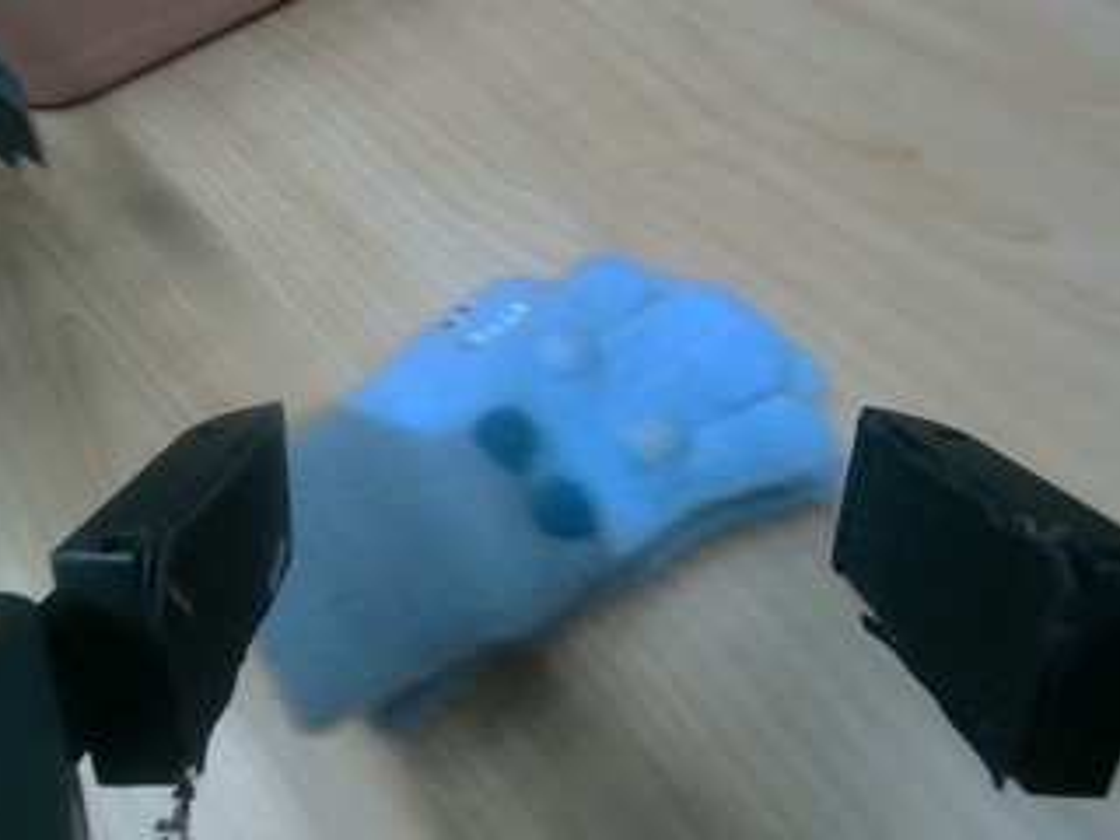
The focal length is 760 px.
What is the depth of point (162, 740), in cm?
6.8
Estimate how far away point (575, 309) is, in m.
0.183
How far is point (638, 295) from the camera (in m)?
0.190
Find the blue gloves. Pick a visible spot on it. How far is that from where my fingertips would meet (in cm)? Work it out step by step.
Where the fingertips would meet: at (549, 463), depth ~ 11.2 cm
Blue gloves: at (572, 470), depth ~ 16.1 cm
Ahead = object depth - fingertip depth = 16.1 - 11.2 = 4.9 cm
Right of the fingertips ~ 0.9 cm
Down from the fingertips ~ 0.4 cm
Distance = sqrt(ahead**2 + right**2 + down**2) = sqrt(4.9**2 + 0.9**2 + 0.4**2) = 5.0 cm
